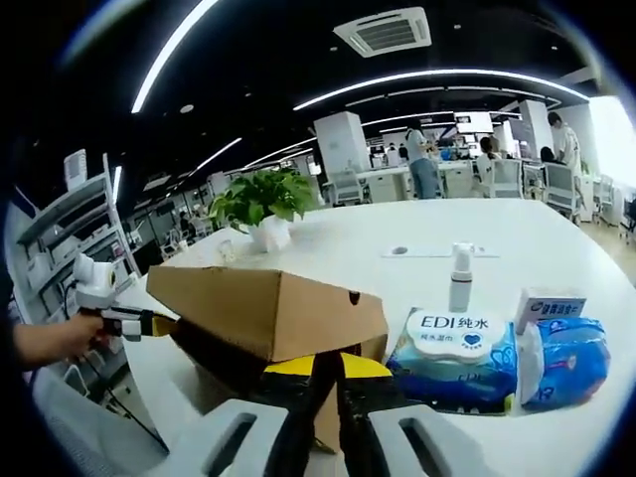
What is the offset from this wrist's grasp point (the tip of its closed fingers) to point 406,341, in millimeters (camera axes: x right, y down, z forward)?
(68, 31, 64)

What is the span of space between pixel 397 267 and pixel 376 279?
0.061m

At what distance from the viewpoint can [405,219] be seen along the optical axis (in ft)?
2.388

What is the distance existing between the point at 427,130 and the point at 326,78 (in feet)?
11.423

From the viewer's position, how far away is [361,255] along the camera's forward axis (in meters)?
0.538

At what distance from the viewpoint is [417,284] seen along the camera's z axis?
365 mm

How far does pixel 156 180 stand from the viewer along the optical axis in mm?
4015

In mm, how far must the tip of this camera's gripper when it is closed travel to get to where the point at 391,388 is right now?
59

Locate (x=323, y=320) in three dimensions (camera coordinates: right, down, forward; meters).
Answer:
(-0.003, 0.035, 0.110)

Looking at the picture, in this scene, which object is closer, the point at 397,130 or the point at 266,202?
the point at 266,202

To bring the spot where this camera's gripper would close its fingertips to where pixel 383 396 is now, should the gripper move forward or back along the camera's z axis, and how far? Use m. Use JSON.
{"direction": "back", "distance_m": 0.063}

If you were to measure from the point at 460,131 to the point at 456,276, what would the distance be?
3270 millimetres

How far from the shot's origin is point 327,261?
55.2 centimetres

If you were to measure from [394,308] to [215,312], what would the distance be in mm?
286

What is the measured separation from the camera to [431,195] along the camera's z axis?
95.10 inches

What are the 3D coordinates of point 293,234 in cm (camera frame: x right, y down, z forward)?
(-15.1, -9.6, 89.5)

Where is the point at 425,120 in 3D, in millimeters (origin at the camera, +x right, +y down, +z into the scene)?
(2731, -3820, 4553)

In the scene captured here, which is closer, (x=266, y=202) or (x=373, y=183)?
(x=266, y=202)

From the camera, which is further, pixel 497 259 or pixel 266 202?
pixel 266 202

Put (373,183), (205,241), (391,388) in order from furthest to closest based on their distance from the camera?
(373,183), (205,241), (391,388)

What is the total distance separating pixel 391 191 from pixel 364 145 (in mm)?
2748

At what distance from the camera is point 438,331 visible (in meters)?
0.180

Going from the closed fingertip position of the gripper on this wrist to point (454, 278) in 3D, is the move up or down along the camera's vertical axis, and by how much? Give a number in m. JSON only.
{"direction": "up", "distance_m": 0.028}

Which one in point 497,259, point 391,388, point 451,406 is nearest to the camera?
point 391,388

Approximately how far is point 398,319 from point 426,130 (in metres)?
6.267

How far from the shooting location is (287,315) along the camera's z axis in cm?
8.9

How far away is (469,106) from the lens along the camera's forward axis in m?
3.712
